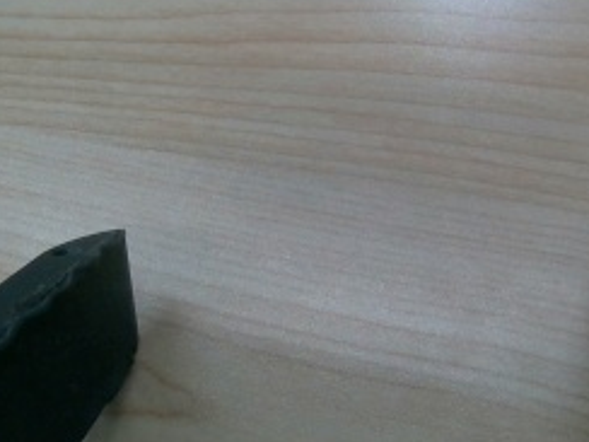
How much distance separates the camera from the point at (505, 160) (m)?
I'd estimate 0.111m.
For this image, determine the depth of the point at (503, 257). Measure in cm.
That's 10.2cm.
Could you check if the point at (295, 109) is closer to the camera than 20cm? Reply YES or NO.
YES.
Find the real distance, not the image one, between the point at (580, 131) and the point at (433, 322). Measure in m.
My estimate is 0.057m.
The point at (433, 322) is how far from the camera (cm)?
Close to 9.8cm.
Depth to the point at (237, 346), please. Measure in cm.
It's roughly 9.9cm from the lens.
